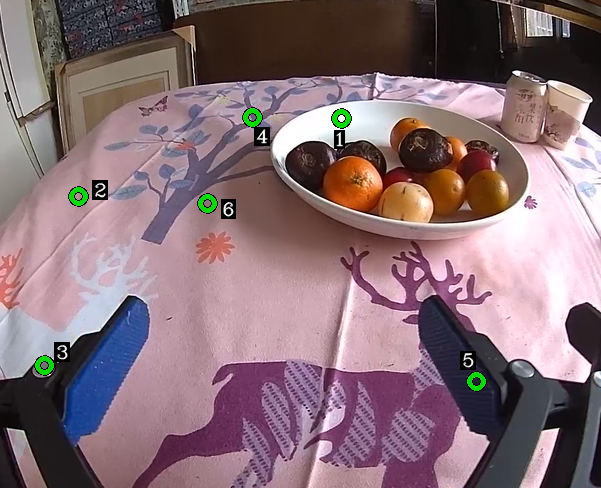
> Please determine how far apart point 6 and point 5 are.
0.267 m
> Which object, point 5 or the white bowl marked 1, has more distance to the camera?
the white bowl marked 1
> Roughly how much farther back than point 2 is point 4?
0.130 m
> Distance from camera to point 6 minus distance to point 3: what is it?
0.231 m
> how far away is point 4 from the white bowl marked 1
0.134 m
